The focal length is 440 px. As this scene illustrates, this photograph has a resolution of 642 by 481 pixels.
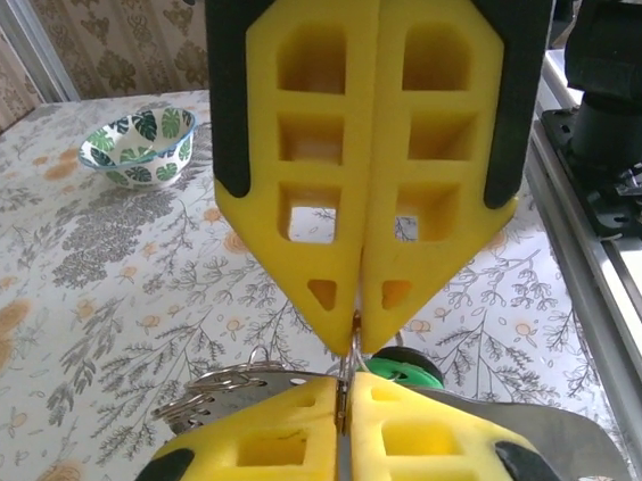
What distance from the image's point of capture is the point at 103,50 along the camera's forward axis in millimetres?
723

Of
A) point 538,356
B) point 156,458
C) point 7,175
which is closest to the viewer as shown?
point 156,458

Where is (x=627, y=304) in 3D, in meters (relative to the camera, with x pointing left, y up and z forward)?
(-0.206, -0.043, 0.290)

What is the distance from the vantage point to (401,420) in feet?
0.232

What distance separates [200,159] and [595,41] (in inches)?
15.79

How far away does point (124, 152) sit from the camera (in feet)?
1.668

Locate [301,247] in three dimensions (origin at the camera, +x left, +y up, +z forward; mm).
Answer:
(3, -1, 75)

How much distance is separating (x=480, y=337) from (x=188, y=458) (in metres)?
0.260

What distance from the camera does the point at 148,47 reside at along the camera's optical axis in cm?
70.7

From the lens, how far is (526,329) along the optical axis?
0.945ft

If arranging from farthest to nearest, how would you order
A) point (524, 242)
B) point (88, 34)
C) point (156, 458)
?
1. point (88, 34)
2. point (524, 242)
3. point (156, 458)

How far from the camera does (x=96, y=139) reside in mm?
487

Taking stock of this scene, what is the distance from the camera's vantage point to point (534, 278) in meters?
0.318

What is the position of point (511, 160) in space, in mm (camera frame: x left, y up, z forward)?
(-31, 13, 70)

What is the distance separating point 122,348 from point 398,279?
1.004 ft

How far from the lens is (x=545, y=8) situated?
0.209 ft

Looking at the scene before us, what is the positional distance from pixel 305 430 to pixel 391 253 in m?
0.032

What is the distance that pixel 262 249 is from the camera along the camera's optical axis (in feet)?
0.245

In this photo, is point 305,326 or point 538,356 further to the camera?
point 305,326

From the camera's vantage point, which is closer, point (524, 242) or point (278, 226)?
point (278, 226)

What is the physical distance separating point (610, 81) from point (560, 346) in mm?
202

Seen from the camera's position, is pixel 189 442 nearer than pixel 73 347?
Yes

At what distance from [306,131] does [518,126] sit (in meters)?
0.034
